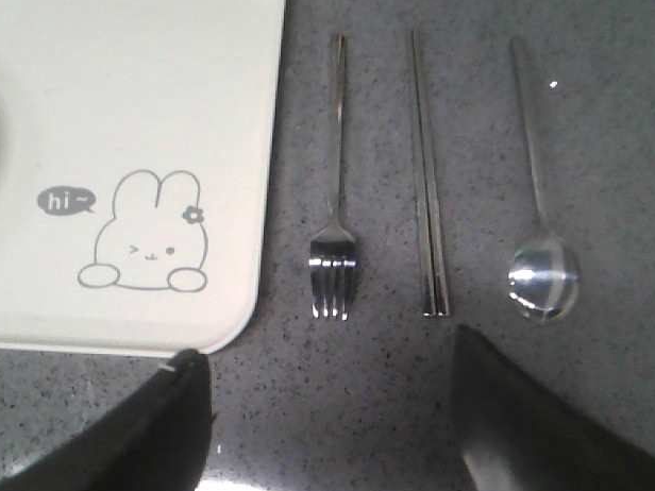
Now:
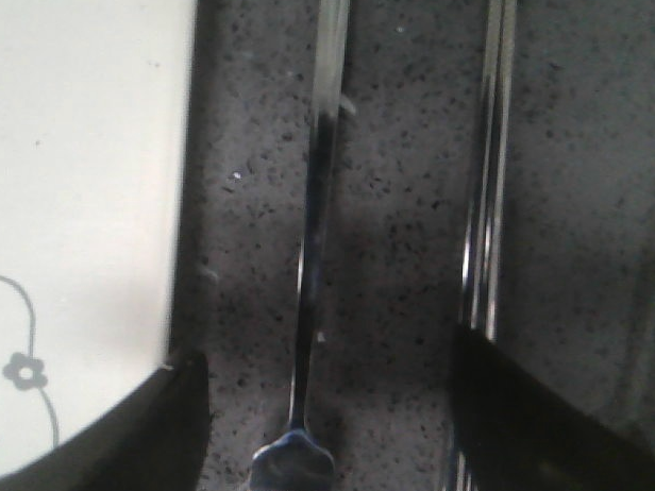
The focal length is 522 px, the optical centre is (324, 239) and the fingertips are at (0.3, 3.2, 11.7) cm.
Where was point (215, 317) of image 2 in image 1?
[288, 189]
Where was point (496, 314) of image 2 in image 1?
[436, 180]
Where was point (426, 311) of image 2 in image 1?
[399, 183]
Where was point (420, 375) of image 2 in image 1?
[400, 214]
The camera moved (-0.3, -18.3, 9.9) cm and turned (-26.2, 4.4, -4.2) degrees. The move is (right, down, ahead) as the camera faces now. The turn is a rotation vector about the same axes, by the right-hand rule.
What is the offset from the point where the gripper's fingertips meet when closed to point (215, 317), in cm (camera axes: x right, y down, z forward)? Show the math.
Same point in image 1: (288, 189)
Lens distortion: small
Without the rotation = (288, 189) rotated by (26.2, -4.4, 4.2) degrees = (251, -90)
Disparity in y = -90 - 317 = -407 px
Pixels from centre = -90 - 239 = -329 px
Depth = (focal length · move down - pixels from centre · move ahead) / disparity = (522 · (-18.3) - (-329) · 9.9) / (-407) = (-9552.6 - (-3257.1)) / (-407) = -6295.5 / (-407) = 15.5 cm
Right of the camera = (x - centre x) · depth / focal length = (215 - 324) · 15.5 / 522 = -3.2 cm
Down from the camera = (y - centre y) · depth / focal length = (317 - 239) · 15.5 / 522 = 2.3 cm
From the fingertips = (right, down, depth) - fingertips = (-3.2, 2.3, 15.5) - (0.3, 3.2, 11.7) = (-3.5, -0.9, 3.8) cm
Would the fingertips close on that exact spot? no
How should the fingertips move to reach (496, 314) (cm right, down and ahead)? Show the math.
Same point in image 1: (436, 180)
Lens distortion: small
Without the rotation = (436, 180) rotated by (26.2, -4.4, 4.2) degrees = (424, -83)
Disparity in y = -83 - 314 = -397 px
Pixels from centre = -83 - 239 = -322 px
Depth = (focal length · move down - pixels from centre · move ahead) / disparity = (522 · (-18.3) - (-322) · 9.9) / (-397) = (-9552.6 - (-3187.8)) / (-397) = -6364.8 / (-397) = 16.0 cm
Right of the camera = (x - centre x) · depth / focal length = (496 - 324) · 16.0 / 522 = 5.3 cm
Down from the camera = (y - centre y) · depth / focal length = (314 - 239) · 16.0 / 522 = 2.3 cm
From the fingertips = (right, down, depth) - fingertips = (5.3, 2.3, 16.0) - (0.3, 3.2, 11.7) = (5.0, -0.9, 4.3) cm
Would the fingertips close on that exact spot? no
